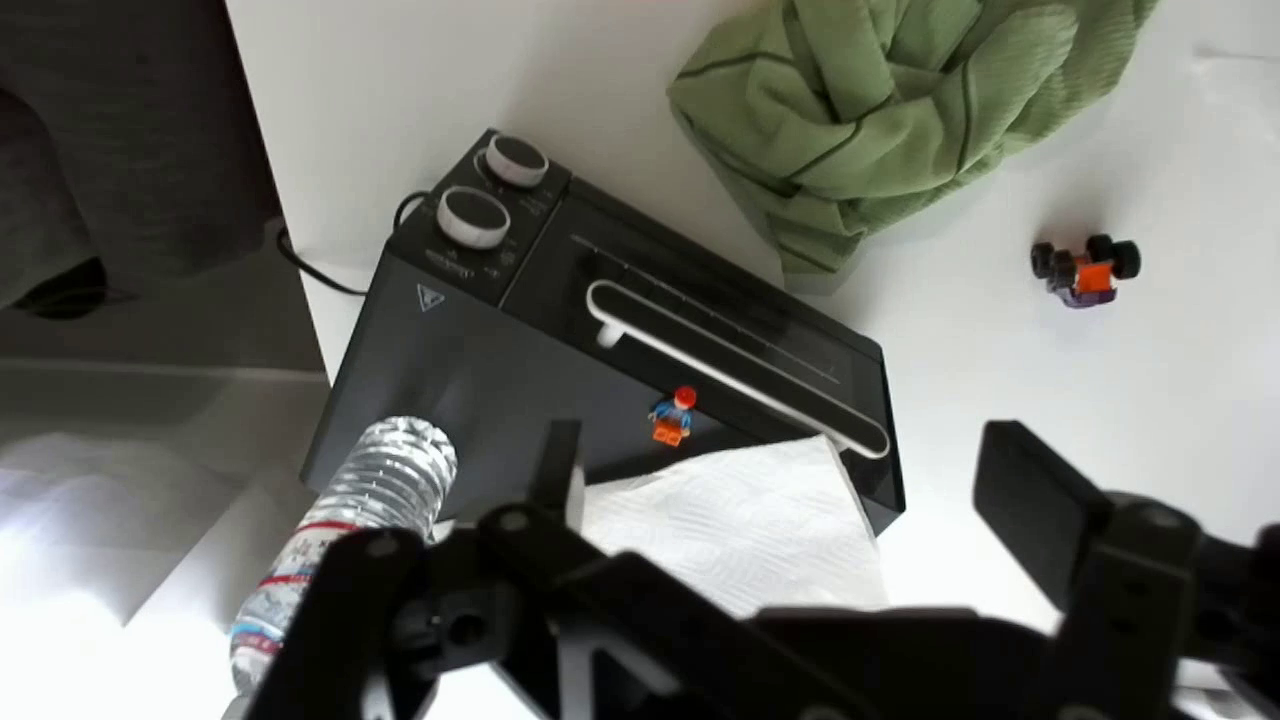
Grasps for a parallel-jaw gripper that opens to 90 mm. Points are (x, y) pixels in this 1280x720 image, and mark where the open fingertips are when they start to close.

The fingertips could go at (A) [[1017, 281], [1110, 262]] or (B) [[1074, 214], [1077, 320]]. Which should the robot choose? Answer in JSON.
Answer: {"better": "B", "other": "finger_hits_object"}

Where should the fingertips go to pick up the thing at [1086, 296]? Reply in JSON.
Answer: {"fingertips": [[1041, 300], [1139, 226]]}

